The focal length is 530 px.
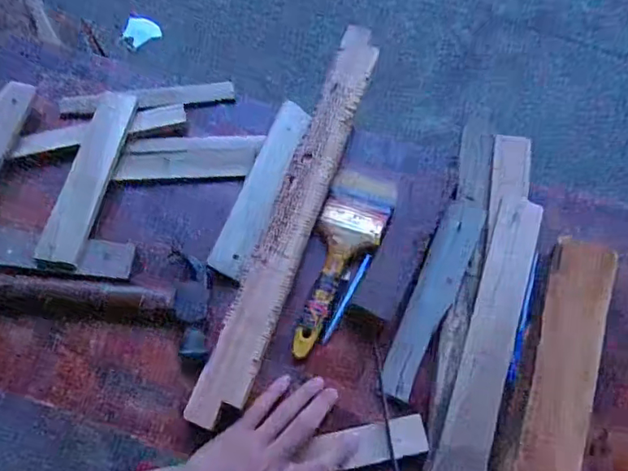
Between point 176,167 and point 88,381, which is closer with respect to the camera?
point 88,381

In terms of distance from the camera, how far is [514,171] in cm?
57.6

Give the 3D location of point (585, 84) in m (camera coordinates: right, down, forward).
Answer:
(0.279, -0.155, 0.559)

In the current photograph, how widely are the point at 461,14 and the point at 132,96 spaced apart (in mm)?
382

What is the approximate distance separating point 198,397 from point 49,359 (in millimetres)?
161

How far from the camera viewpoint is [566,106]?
0.57 meters

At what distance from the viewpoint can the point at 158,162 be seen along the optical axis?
0.58 m

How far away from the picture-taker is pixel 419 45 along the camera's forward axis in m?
0.62

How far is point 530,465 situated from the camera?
17.94 inches

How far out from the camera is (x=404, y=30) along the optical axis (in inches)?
24.28

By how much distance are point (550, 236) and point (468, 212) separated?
81 mm

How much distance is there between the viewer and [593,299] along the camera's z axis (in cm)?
50.7

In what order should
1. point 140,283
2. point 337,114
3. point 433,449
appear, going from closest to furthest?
point 433,449
point 140,283
point 337,114

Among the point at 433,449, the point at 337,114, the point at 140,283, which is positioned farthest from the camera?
the point at 337,114

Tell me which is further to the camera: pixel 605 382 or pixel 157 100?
pixel 157 100

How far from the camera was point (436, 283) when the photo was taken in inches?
20.97

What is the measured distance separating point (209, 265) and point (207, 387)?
0.400 feet

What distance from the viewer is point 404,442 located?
0.48 metres

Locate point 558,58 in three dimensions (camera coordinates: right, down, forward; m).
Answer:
(0.256, -0.186, 0.570)

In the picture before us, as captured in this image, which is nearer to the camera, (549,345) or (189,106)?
(549,345)

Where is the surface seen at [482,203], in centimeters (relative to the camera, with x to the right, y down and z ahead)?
(17.6, -3.3, 56.2)

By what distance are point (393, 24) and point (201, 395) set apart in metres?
0.46

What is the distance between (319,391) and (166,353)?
0.15m
